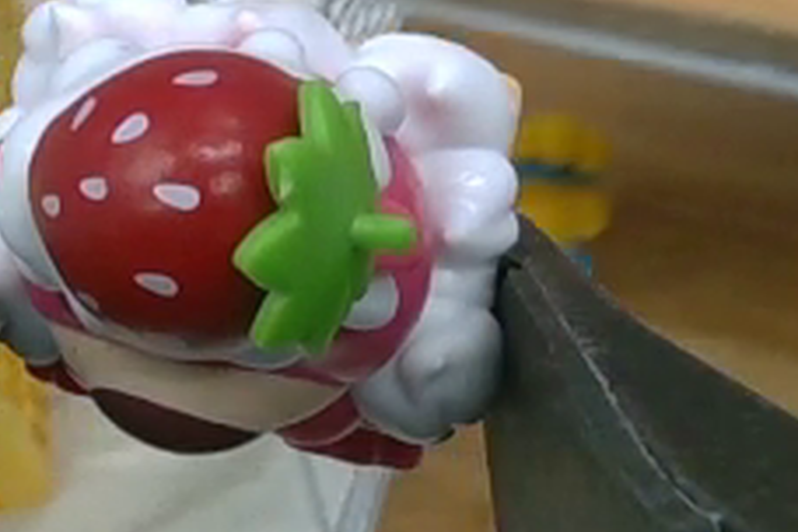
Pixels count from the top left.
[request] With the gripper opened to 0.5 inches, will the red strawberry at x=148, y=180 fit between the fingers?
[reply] No
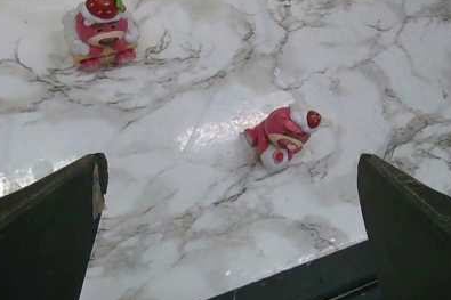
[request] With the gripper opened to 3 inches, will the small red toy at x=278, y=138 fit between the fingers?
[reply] Yes
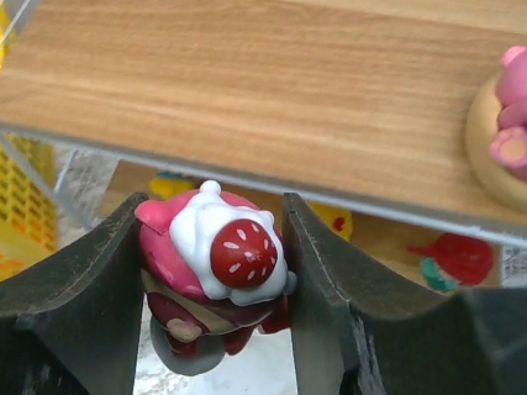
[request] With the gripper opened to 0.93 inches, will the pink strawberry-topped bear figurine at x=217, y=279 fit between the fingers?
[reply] No
